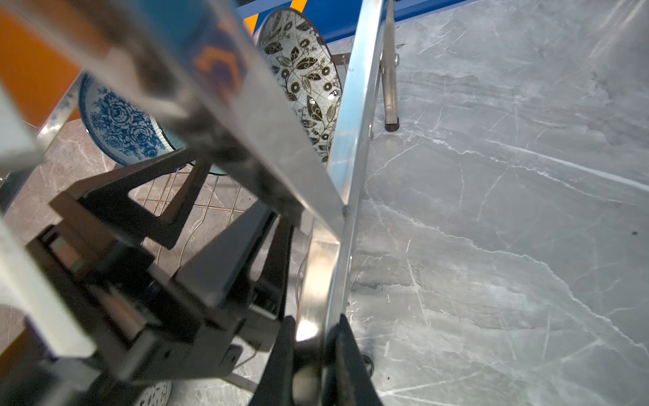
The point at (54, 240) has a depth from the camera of 10 cm.
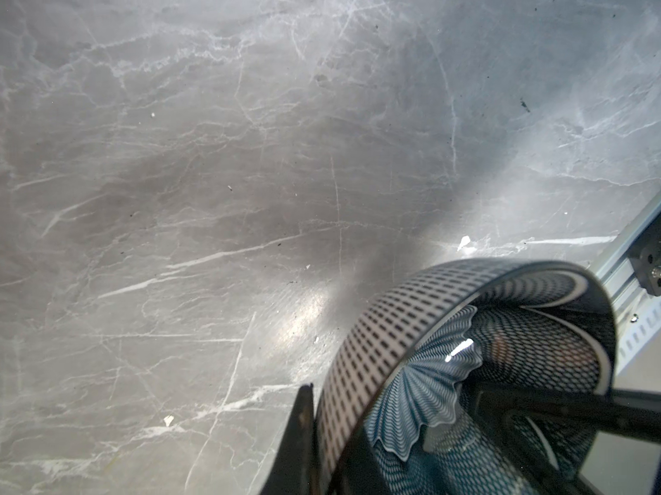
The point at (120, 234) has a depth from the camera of 16 cm.
